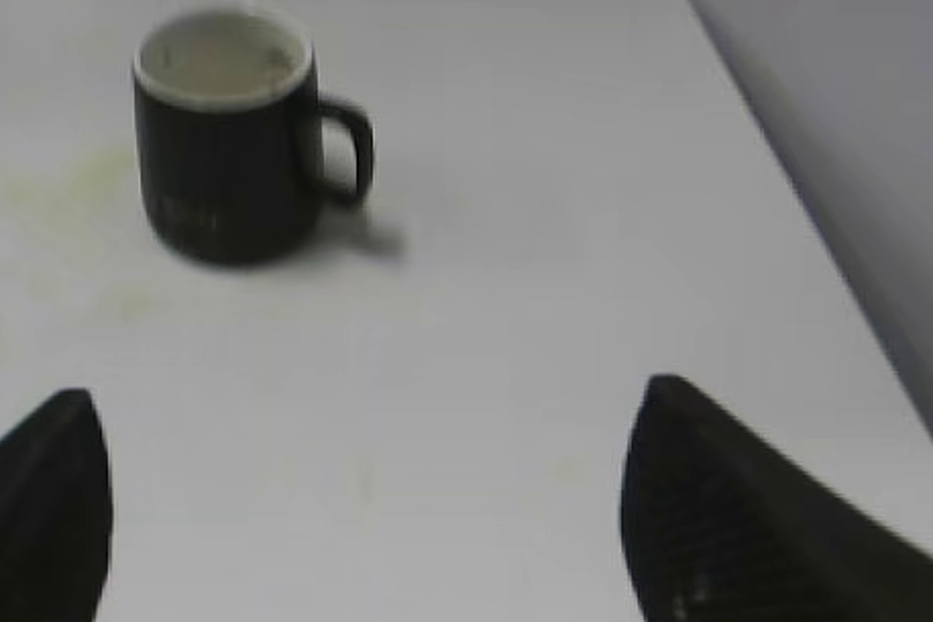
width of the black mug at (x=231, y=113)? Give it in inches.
The black mug at (x=231, y=113): about 4.0 in.
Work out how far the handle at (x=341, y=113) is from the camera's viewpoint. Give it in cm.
Somewhere near 44.1 cm.
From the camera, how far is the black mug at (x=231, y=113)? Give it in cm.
Roughly 41.5 cm.
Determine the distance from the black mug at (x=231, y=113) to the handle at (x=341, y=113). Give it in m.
It's about 0.052 m.
